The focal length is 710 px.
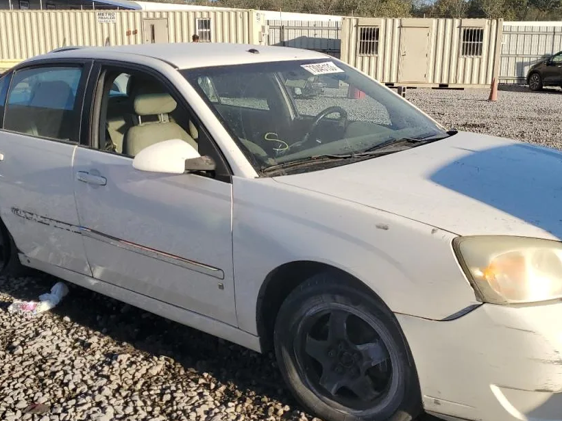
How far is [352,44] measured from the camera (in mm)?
26866

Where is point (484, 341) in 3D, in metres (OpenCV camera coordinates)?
(0.74, 0.48, 2.54)

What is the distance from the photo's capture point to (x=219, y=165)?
11.0 feet

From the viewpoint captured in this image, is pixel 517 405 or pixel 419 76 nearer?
pixel 517 405

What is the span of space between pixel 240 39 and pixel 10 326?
74.9 feet

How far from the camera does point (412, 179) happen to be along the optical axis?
125 inches

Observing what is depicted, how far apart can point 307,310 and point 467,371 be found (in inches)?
29.7

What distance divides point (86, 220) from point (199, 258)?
94 centimetres

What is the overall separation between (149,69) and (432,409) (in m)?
2.30

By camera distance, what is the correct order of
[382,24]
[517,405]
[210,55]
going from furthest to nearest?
[382,24] → [210,55] → [517,405]

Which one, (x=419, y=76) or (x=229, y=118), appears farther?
(x=419, y=76)

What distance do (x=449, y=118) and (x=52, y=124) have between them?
12341mm

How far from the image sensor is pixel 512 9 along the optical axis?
206 ft

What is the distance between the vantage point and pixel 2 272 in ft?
17.1

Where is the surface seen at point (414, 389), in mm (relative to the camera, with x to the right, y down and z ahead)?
(537, 720, 2820)

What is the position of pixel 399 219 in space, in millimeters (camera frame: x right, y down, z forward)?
(464, 35, 2751)

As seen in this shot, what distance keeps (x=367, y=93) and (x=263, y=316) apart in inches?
69.2

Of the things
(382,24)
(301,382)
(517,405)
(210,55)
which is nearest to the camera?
(517,405)

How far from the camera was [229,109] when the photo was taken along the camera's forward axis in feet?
11.9

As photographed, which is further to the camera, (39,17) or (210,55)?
(39,17)

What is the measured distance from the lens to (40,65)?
183 inches

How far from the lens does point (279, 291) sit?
3.25 m

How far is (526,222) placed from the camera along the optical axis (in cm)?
274
